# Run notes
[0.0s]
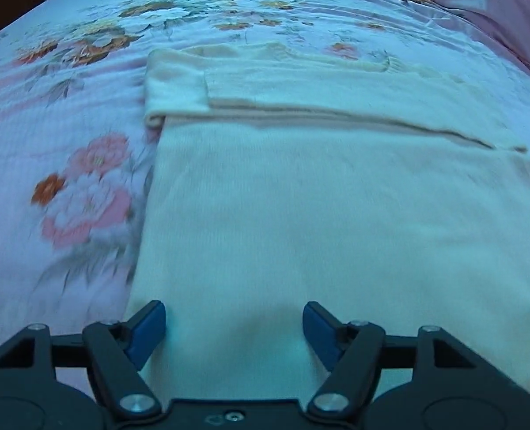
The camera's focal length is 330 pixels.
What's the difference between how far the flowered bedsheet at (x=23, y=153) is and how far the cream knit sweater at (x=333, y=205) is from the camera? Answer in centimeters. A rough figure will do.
3
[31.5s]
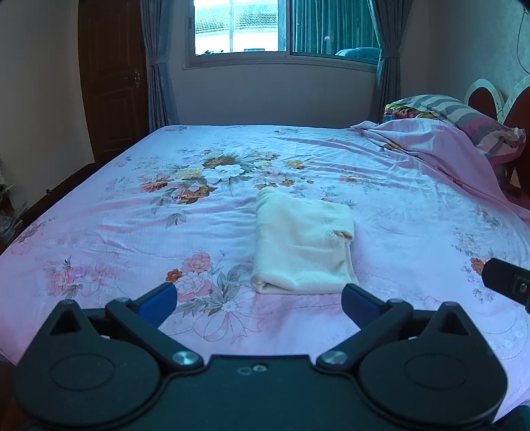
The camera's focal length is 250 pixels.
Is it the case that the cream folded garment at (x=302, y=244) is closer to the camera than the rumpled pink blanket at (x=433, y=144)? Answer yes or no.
Yes.
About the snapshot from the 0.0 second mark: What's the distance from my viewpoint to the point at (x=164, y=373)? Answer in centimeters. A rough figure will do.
14
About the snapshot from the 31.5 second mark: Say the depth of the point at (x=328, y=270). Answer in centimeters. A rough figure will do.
43
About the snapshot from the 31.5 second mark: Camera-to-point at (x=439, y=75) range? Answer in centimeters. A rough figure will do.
146
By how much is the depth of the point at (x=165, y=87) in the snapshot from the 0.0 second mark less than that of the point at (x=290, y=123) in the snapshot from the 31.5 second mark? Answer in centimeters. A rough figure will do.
171
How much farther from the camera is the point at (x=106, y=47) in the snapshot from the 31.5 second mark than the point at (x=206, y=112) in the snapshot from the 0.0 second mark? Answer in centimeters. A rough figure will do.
141
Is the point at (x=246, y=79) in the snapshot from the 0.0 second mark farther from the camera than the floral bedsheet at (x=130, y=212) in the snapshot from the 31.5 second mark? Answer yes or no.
No.
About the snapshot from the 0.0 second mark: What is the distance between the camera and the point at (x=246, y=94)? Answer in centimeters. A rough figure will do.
29
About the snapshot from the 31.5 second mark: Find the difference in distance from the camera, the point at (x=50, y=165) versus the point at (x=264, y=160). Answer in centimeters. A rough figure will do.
90
